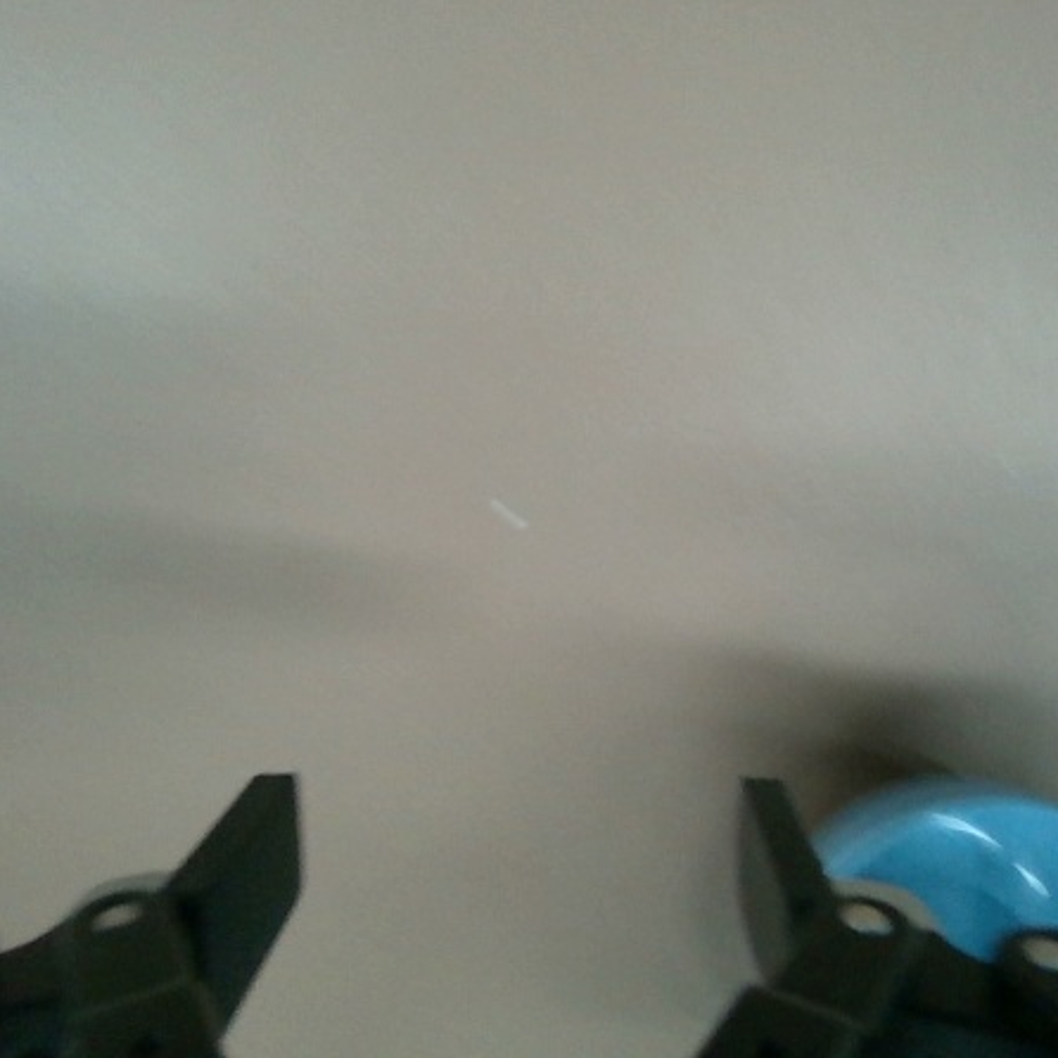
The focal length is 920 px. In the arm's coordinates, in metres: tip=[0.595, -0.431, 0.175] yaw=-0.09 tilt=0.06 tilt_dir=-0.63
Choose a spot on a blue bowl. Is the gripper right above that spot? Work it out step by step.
Blue bowl: at (1002, 862)
Where the gripper would land: (520, 623)
Offset right in the picture ≈ 0.162 m
Offset up in the picture ≈ -0.083 m
Picture right, in the arm's axes = (cos(yaw), sin(yaw)) = (cos(-0.09), sin(-0.09)) = (0.996, -0.090)
Picture up, in the arm's axes = (-sin(yaw), cos(yaw)) = (0.090, 0.996)
Move = offset right · picture right + offset up · picture up = 0.162 · (0.996, -0.090) + (-0.083) · (0.090, 0.996) = (0.154, -0.097) m
Target = tip + move = (0.595, -0.431) + (0.154, -0.097) = (0.749, -0.528) m
Distance to move = √(0.154² + (-0.097)²) = 0.182 m
Lined up (within 0.02 m)? 0.182 ≥ 0.02, so no
